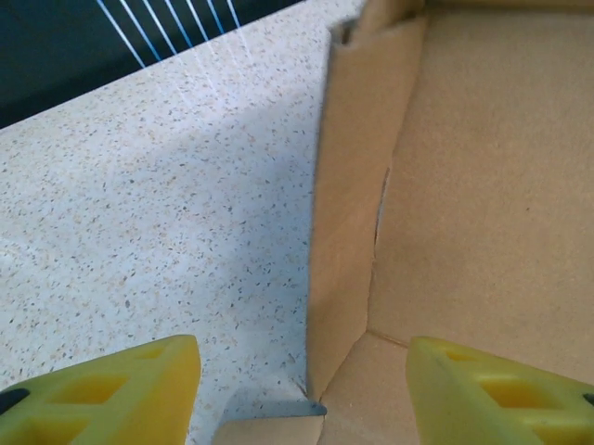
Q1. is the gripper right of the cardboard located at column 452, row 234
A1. no

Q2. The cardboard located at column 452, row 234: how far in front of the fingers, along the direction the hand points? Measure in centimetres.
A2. 4.9

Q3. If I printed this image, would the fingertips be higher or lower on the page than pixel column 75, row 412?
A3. higher

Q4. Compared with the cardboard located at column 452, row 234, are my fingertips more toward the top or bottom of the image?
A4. bottom

